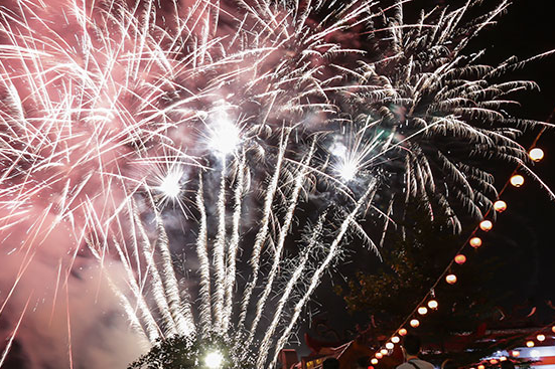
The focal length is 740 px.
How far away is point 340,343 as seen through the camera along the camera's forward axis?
3543 cm

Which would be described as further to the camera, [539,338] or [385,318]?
[385,318]

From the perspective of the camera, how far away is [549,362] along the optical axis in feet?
119

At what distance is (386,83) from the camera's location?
821 inches

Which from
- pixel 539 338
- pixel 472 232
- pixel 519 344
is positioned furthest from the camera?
pixel 519 344

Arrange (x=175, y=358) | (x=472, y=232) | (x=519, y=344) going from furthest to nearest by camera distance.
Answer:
1. (x=175, y=358)
2. (x=519, y=344)
3. (x=472, y=232)

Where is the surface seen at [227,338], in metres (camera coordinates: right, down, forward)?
(-2.74, 8.40, 40.27)

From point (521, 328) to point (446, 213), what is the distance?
6.86m

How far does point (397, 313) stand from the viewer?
107ft

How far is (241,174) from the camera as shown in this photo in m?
23.0

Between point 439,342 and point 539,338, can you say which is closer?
point 539,338

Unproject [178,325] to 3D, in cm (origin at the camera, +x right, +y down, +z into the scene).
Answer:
(-346, 495, 2592)

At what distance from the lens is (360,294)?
34040mm

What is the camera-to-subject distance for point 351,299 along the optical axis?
34410 millimetres

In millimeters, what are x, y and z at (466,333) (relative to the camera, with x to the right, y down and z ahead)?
(8090, 6376, 31576)

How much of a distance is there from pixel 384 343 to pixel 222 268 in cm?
662

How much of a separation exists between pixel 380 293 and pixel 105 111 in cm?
1795

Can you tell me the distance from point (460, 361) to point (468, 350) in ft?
1.96

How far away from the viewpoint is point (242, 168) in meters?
23.0

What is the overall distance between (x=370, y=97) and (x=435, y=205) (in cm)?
1371

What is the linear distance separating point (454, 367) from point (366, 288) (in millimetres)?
24477

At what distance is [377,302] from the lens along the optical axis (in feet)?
109
